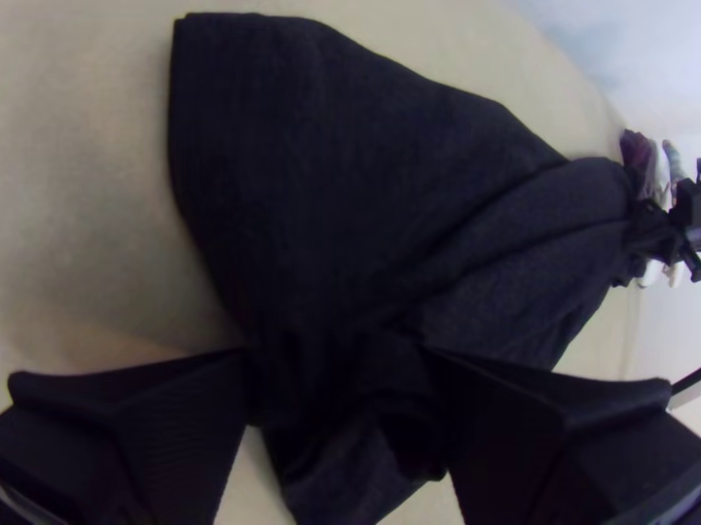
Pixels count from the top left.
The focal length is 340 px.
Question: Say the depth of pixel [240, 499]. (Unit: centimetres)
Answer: 9.7 cm.

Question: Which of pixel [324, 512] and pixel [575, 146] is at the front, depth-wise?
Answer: Pixel [324, 512].

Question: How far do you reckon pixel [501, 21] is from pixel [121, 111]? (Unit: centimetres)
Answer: 27.1 cm.

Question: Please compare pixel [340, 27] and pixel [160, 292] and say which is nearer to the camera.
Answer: Pixel [160, 292].

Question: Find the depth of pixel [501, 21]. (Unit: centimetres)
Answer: 19.8 cm.

